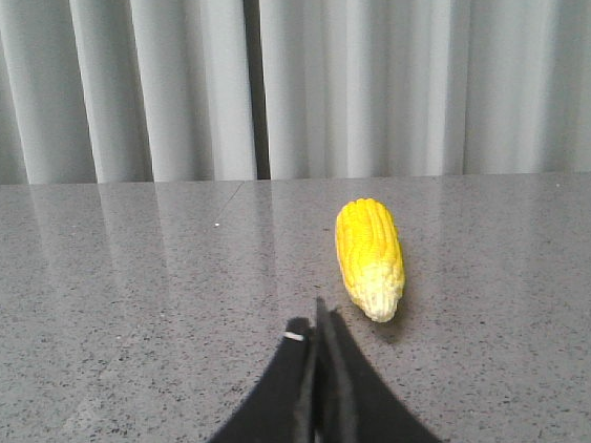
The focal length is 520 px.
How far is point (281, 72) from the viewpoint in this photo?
0.711 meters

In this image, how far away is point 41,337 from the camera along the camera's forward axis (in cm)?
35.7

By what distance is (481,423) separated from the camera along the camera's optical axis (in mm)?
256

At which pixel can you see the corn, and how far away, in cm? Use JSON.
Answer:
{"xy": [370, 255], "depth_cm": 35.6}

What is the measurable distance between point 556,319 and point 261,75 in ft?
1.701

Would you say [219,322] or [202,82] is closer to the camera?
[219,322]

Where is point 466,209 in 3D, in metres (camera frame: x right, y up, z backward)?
(0.194, 0.014, -0.583)

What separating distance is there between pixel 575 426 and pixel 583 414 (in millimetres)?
12

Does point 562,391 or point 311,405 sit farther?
point 562,391

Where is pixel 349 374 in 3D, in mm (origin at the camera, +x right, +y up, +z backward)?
(9, -25, -87)

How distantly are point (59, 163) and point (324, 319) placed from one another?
775mm

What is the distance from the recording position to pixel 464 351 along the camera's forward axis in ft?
1.032

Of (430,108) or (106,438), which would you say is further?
(430,108)

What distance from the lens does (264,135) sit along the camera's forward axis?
75.3cm

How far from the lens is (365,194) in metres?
0.661

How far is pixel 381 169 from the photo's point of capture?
74.6cm

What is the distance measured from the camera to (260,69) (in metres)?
0.725

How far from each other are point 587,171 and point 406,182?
0.854 feet
